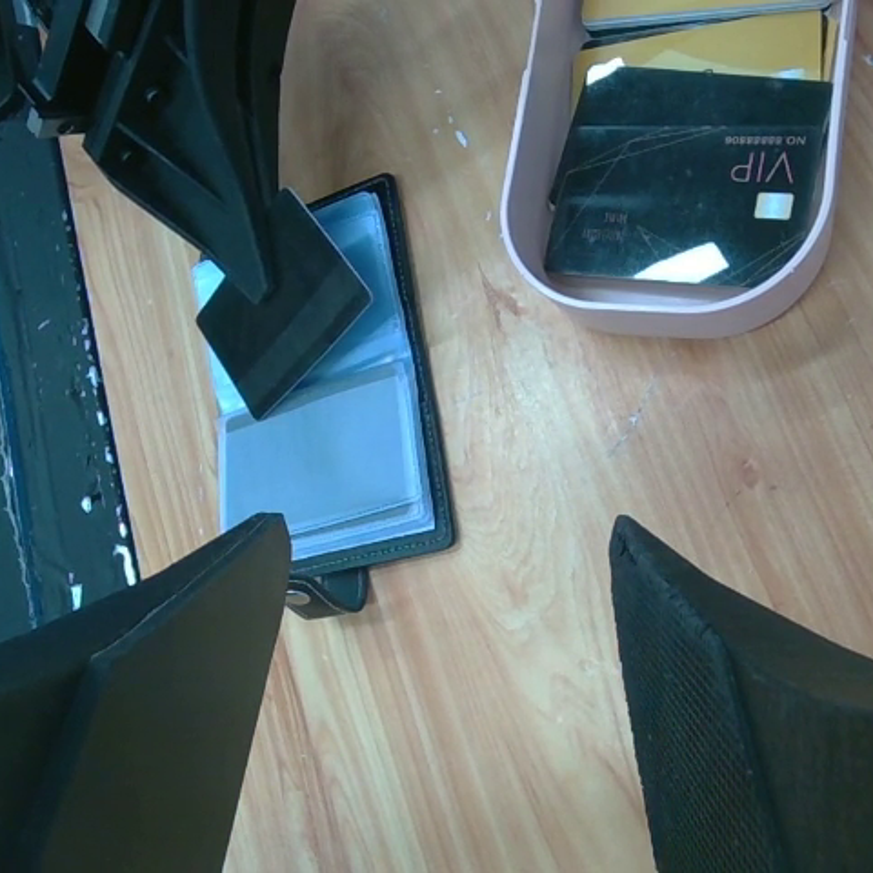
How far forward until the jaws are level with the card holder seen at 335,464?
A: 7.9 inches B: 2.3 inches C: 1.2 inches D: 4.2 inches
D
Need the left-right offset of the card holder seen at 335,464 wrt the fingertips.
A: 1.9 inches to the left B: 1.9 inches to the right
A
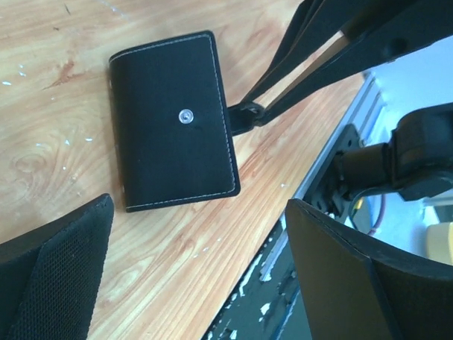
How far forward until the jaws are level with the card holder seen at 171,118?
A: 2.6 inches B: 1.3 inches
A
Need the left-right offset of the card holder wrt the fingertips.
0.8 inches to the left
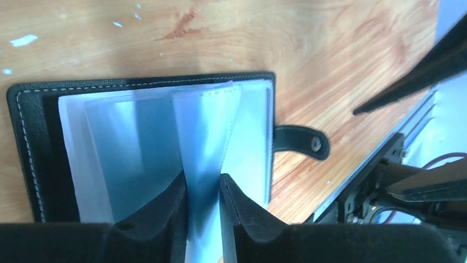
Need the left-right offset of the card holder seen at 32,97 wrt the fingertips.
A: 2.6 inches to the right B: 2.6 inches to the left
B
